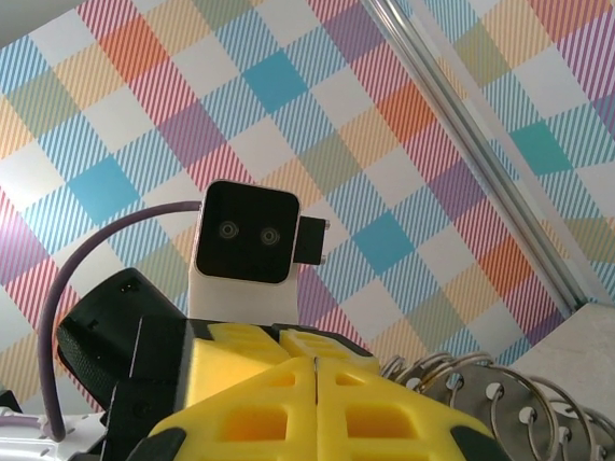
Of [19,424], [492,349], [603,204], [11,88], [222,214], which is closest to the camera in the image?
[222,214]

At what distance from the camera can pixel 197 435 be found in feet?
0.21

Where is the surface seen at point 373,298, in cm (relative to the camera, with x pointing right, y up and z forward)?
(11.9, -12.3, 76.7)

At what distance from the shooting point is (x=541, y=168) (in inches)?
27.05

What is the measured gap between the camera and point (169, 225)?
0.72 metres

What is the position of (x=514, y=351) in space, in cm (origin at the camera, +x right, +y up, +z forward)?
(39.7, -23.2, 80.9)

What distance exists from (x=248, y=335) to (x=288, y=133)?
648 mm

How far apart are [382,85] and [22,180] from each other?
64.3 cm

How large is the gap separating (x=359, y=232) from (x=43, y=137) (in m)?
0.56

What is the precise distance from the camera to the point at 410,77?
0.78 m

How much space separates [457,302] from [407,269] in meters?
0.12

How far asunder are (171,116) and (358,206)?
36.1cm

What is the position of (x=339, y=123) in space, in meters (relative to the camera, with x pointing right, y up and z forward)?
(0.059, 0.195, 0.764)

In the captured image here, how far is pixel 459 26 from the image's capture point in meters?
0.66

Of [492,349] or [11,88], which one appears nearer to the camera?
[11,88]

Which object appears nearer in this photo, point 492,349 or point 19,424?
point 19,424

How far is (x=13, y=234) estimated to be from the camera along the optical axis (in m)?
0.69

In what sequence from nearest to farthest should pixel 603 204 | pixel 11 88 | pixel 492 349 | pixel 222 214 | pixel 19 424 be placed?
pixel 222 214 < pixel 19 424 < pixel 603 204 < pixel 11 88 < pixel 492 349

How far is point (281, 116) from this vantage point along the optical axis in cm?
74.9

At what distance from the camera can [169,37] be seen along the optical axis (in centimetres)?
72.4

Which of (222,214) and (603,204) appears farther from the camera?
(603,204)

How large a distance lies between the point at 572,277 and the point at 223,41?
77.4 centimetres

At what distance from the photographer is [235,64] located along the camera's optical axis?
2.424 feet
